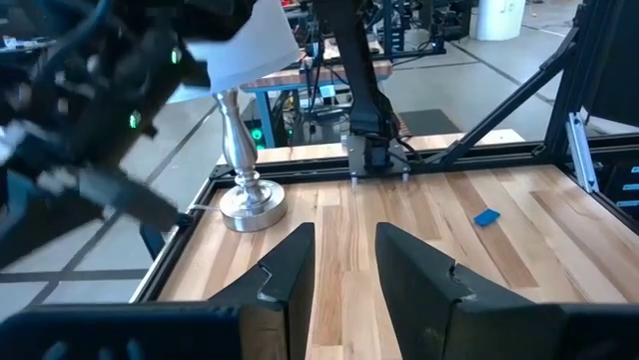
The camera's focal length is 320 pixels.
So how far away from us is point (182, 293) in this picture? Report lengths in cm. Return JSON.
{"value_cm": 48.7}
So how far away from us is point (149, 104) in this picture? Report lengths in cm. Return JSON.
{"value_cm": 20.8}
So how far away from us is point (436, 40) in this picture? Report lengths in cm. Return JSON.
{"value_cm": 153.8}
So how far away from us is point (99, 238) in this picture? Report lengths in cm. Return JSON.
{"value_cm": 205.6}
